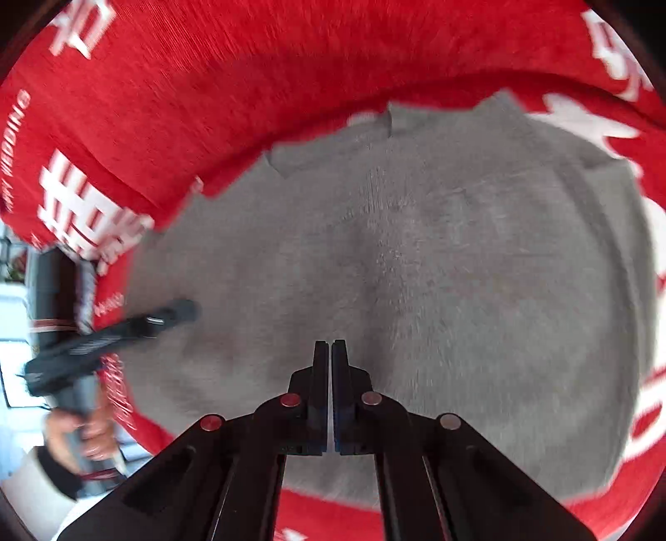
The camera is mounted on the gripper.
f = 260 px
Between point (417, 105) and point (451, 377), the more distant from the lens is point (417, 105).
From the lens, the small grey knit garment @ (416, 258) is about 158 mm away.
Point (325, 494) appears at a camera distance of 140 mm.
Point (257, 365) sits 184 mm from the camera.
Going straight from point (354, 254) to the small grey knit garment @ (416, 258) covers 43 mm.
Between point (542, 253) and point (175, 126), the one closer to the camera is point (542, 253).
